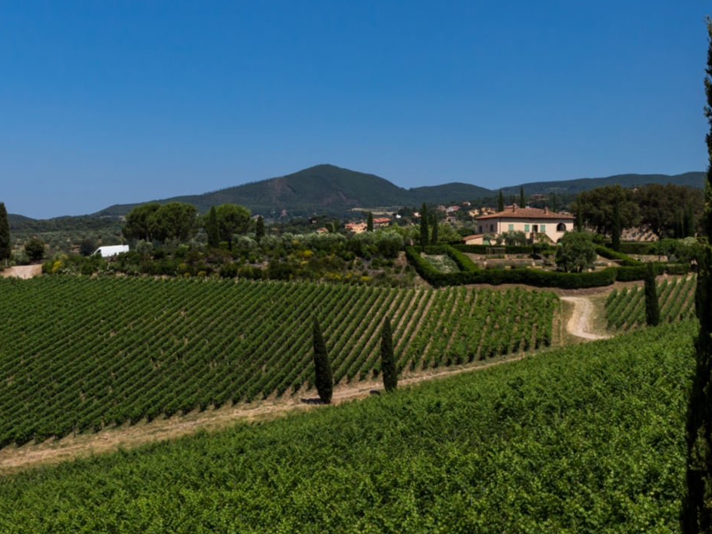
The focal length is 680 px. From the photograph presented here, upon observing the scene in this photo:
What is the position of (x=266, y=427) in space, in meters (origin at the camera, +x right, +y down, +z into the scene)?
(-3.83, 7.29, 31.68)

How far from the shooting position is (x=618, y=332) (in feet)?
167

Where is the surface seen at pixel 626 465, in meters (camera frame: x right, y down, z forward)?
(5.69, 4.15, 13.57)

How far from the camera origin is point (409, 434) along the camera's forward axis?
22.1 m

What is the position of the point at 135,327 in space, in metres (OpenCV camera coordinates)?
(-16.97, 4.82, 56.75)

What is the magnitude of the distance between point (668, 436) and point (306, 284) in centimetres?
5235

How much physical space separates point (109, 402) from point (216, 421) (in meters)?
7.49

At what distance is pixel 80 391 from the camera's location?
45.3 meters

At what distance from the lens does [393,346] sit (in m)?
49.5

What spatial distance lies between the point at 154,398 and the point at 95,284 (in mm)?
31187

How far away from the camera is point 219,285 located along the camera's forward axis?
67.7 meters

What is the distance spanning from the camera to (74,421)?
1637 inches

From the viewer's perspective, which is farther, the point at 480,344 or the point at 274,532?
the point at 480,344

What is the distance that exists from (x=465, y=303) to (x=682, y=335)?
27632 millimetres

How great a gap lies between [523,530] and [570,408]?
970 centimetres

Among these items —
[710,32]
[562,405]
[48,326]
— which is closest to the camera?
[710,32]

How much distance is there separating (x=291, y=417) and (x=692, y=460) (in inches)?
1232

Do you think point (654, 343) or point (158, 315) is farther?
point (158, 315)

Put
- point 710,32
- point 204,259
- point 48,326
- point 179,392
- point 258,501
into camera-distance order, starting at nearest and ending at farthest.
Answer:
point 710,32 < point 258,501 < point 179,392 < point 48,326 < point 204,259

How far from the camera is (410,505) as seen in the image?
14.2m

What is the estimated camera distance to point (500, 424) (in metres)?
21.3

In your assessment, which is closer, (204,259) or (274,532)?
(274,532)

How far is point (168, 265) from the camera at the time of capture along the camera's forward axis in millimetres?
79695
